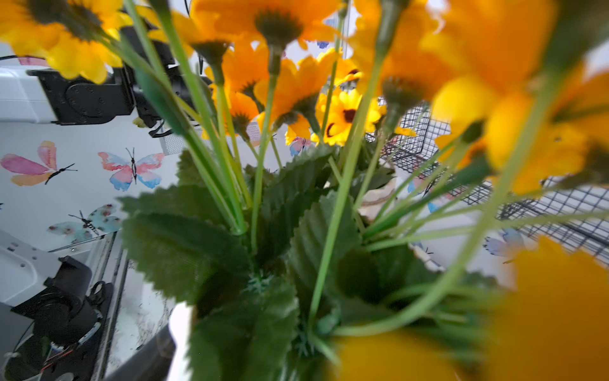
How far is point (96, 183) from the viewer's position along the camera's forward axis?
0.583m

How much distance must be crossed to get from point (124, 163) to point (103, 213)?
6.24 inches

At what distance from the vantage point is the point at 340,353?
61 mm

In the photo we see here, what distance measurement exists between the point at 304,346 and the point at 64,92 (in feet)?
1.160

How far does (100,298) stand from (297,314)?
628 millimetres

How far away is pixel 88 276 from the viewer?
39.9 centimetres

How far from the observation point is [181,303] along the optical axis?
2.98 inches

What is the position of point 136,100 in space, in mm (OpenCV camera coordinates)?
(-229, -112, 287)

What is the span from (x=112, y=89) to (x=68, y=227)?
58.3cm

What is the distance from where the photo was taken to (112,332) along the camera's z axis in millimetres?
427

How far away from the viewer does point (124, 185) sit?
619mm

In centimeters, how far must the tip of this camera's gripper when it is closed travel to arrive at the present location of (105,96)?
32.9

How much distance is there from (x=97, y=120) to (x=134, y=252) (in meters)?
0.296

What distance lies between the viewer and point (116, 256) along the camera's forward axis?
57.8 centimetres

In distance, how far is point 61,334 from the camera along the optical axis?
1.222 ft

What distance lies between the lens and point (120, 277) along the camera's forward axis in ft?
1.716

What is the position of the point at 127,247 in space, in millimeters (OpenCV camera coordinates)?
(-59, 18, 71)

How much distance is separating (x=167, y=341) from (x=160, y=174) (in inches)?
28.24

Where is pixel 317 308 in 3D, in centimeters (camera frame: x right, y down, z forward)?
(0.4, 3.8, 7.3)
